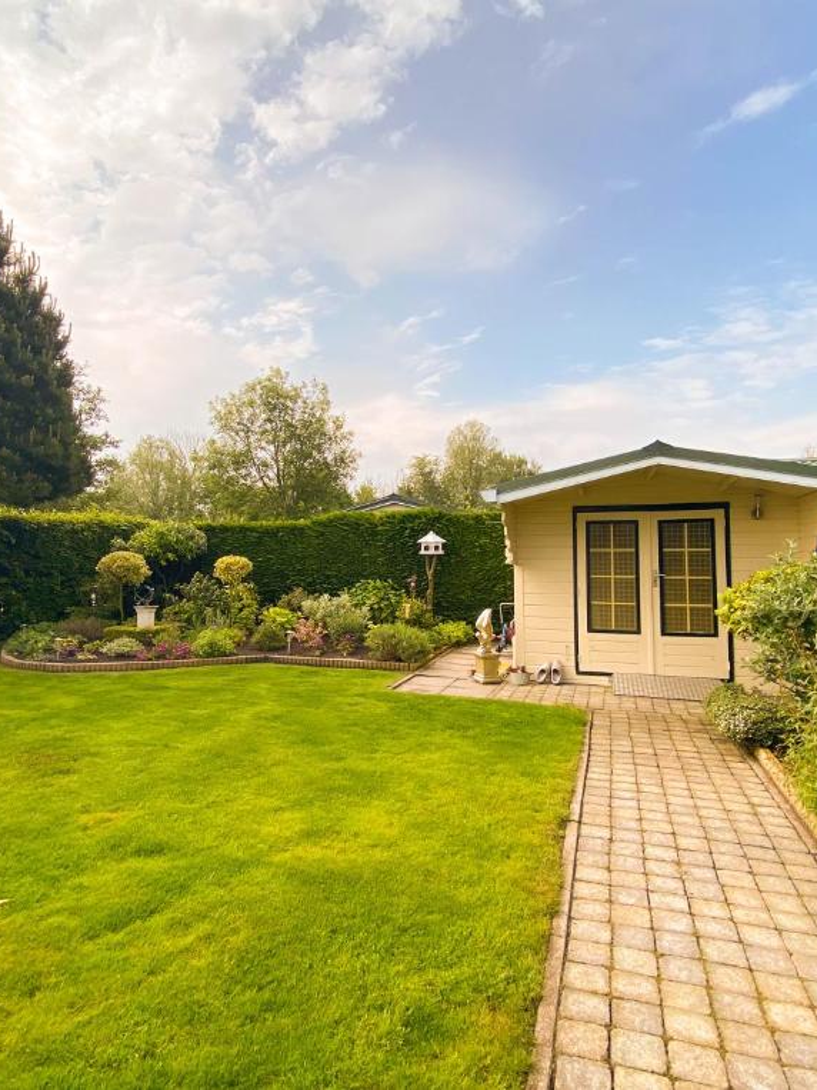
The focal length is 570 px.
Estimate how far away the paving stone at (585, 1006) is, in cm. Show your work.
Endpoints: (561, 1003), (610, 1012)
Real size ≈ 19.2 cm
Size in the image = √((610 - 561)² + (1012 - 1003)²) = 50 px
Depth = focal length × real size / size in the image = 570 × 19.2 / 50 = 218.9 cm
